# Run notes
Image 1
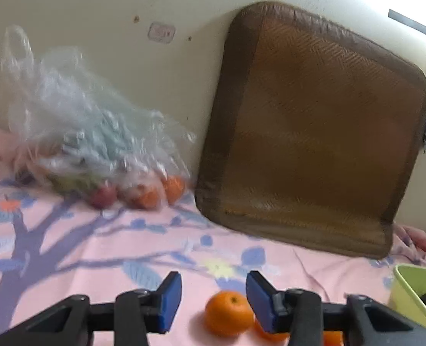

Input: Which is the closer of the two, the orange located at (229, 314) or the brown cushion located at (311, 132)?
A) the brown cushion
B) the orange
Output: B) the orange
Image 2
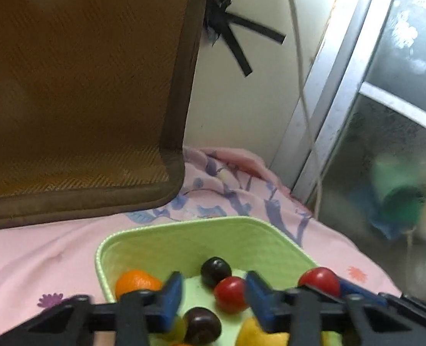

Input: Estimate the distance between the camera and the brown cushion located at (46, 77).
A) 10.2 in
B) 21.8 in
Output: A) 10.2 in
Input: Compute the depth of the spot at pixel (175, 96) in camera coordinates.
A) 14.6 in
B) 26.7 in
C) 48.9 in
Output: A) 14.6 in
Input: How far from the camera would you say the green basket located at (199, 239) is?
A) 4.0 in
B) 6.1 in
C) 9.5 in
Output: C) 9.5 in
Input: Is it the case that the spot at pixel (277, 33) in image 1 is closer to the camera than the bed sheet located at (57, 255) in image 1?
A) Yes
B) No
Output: B) No
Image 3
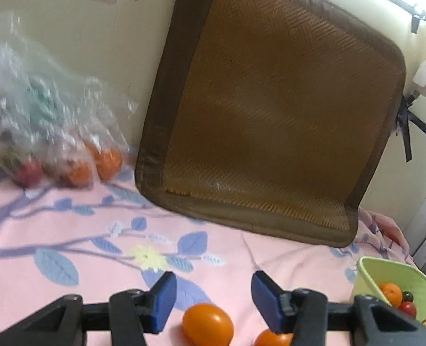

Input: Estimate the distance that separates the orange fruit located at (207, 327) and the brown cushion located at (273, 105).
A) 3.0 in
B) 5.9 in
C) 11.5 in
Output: C) 11.5 in
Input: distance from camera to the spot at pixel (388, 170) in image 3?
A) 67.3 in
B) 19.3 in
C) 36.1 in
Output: B) 19.3 in
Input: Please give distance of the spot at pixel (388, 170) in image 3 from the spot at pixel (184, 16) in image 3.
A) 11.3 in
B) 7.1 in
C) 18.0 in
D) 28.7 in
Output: C) 18.0 in
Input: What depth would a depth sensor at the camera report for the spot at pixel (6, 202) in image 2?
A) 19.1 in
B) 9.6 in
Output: B) 9.6 in
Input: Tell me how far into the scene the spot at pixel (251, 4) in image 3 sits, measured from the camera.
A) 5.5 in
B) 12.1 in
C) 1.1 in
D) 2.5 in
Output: B) 12.1 in
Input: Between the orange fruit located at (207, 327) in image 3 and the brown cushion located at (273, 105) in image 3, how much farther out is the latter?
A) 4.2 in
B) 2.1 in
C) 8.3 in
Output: C) 8.3 in
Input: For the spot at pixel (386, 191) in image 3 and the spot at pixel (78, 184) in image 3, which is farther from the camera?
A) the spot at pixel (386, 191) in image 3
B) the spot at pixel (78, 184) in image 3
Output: A) the spot at pixel (386, 191) in image 3
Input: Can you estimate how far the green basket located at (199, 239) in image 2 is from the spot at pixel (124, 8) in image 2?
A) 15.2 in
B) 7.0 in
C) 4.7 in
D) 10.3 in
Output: D) 10.3 in
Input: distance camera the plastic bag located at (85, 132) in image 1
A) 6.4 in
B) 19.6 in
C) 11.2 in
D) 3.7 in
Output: C) 11.2 in
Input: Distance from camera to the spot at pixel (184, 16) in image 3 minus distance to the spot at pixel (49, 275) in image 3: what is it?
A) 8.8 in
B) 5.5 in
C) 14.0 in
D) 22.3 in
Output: B) 5.5 in
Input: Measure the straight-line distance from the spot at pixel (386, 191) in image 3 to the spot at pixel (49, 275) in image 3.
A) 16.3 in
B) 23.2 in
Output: B) 23.2 in
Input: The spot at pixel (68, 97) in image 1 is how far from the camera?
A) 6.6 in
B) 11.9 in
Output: B) 11.9 in
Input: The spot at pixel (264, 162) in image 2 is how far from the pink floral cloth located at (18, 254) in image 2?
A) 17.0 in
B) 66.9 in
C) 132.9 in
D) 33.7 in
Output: A) 17.0 in
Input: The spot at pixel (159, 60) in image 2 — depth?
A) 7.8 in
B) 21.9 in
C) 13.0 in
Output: C) 13.0 in
